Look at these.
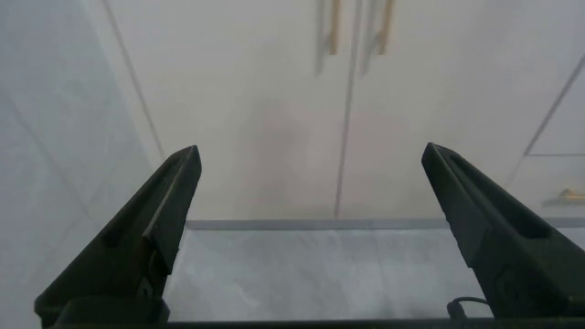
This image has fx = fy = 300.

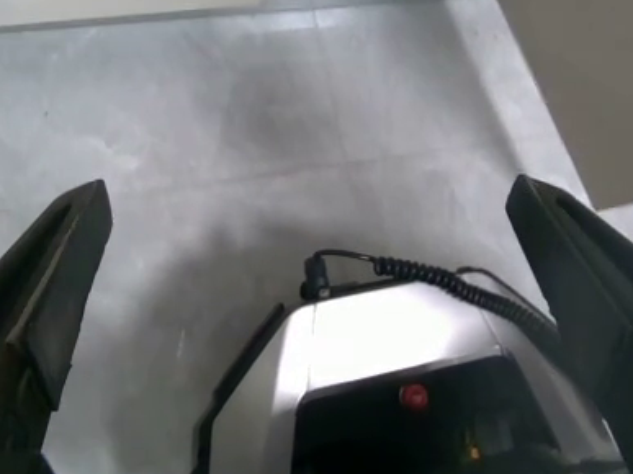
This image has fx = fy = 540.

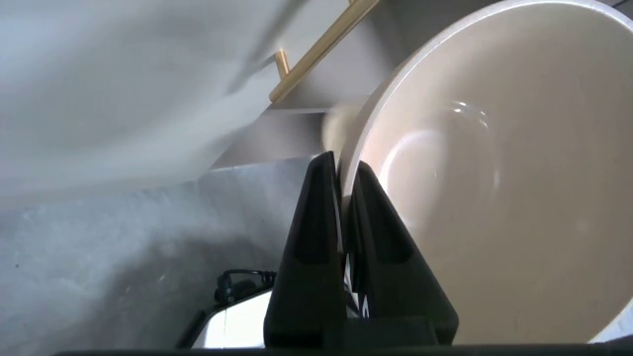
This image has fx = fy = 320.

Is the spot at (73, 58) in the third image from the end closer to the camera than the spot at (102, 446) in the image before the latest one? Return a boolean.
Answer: true
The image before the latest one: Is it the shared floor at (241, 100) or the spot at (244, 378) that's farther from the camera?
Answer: the shared floor at (241, 100)
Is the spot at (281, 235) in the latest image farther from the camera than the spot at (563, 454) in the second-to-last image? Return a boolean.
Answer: true
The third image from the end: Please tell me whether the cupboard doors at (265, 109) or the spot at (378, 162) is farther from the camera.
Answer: the spot at (378, 162)
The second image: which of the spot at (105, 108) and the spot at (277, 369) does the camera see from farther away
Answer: the spot at (105, 108)
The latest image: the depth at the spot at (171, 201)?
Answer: 74.6 centimetres
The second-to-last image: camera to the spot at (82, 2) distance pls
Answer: 62.5 centimetres
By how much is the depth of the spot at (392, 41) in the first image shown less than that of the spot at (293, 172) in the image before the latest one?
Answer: 32.8 centimetres
